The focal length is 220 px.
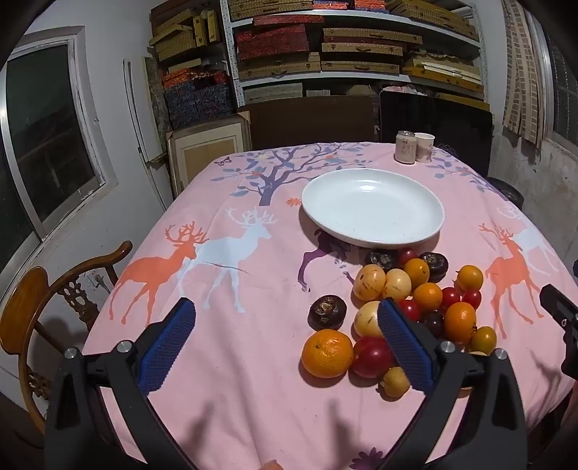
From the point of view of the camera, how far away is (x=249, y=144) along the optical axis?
1364mm

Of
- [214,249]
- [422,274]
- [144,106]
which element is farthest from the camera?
[144,106]

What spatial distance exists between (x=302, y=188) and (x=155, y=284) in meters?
0.348

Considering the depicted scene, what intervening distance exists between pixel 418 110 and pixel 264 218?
1361mm

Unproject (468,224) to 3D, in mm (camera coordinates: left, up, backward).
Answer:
(-346, 26, -315)

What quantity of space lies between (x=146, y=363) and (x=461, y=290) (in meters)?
0.328

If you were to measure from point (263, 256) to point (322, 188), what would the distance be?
19.3 centimetres

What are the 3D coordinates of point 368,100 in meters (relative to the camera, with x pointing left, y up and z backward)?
(-0.539, 0.899, -1.174)

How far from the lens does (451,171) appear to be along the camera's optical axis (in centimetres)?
49.2

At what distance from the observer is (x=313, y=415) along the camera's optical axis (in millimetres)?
149

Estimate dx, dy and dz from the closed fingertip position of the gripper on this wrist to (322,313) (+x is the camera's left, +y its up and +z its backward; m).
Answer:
(-0.038, -0.043, -0.088)

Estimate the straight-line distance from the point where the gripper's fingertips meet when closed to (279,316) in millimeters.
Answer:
125

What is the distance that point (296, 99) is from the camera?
1.242 m

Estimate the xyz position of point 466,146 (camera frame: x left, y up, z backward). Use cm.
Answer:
(-133.4, 67.4, -112.5)

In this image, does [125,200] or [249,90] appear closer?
[125,200]

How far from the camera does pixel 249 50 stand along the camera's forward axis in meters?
0.977

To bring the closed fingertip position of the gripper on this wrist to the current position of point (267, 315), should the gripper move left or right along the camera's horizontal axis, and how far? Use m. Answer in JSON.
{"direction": "left", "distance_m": 0.021}

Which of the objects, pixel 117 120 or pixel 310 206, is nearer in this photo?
pixel 310 206

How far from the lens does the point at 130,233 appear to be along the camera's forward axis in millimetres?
1181

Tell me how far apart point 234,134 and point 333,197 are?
3.872 ft

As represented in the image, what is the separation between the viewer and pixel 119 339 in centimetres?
20.8

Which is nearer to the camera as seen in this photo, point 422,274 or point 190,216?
point 422,274

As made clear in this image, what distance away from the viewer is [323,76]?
1.129 m

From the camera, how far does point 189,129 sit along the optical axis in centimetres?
137.2

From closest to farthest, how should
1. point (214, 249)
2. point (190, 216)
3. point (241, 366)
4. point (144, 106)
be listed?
point (241, 366) < point (214, 249) < point (190, 216) < point (144, 106)

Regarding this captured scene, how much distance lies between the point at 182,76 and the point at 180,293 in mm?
1715

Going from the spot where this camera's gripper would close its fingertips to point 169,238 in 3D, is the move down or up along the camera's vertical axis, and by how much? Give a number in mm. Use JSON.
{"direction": "up", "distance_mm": 35}
